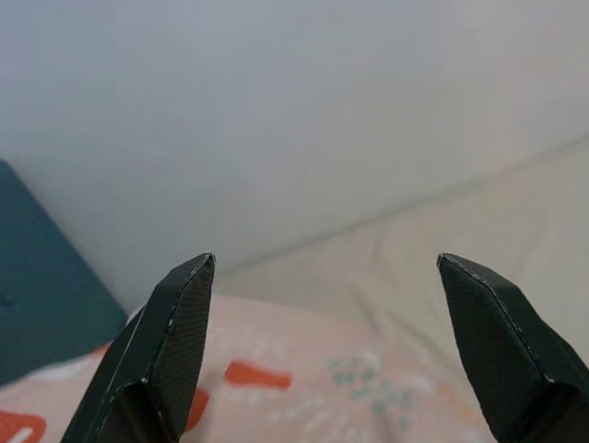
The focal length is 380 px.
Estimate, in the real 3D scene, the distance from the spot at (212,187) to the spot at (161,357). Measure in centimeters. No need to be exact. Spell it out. Eighty-one centimetres
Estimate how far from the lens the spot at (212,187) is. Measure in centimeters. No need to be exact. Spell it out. Eighty-six centimetres
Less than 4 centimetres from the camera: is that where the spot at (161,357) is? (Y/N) N
